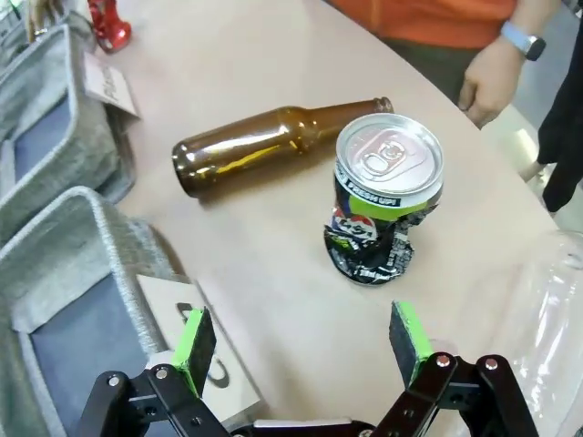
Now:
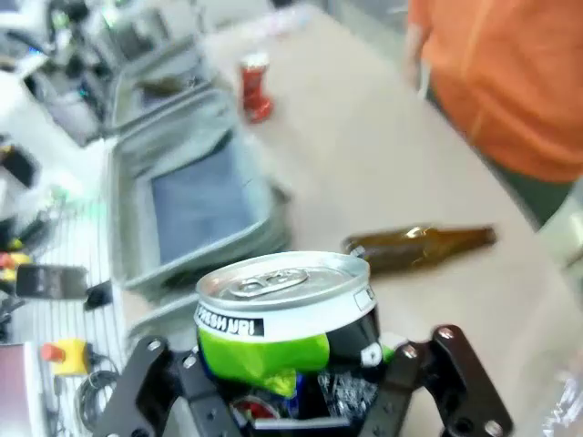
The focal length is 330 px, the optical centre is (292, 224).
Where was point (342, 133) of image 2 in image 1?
[202, 39]
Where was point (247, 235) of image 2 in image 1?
[52, 160]
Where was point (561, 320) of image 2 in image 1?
[519, 220]
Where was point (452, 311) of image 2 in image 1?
hidden
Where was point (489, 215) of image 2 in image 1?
[391, 94]
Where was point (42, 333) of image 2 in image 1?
out of view
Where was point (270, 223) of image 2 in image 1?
[79, 139]
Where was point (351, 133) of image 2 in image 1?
[213, 37]
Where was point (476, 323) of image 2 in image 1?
hidden
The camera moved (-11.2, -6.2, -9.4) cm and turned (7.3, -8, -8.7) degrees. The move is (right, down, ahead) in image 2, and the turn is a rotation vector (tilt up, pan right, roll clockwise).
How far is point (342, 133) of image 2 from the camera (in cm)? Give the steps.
Match in image 1: (202, 39)
Lens distortion: too large to triangulate
Depth by eye ≈ 53.0 cm
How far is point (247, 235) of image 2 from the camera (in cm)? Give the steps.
Match in image 1: (52, 160)
Lens distortion: too large to triangulate
Depth by eye ≈ 34.8 cm
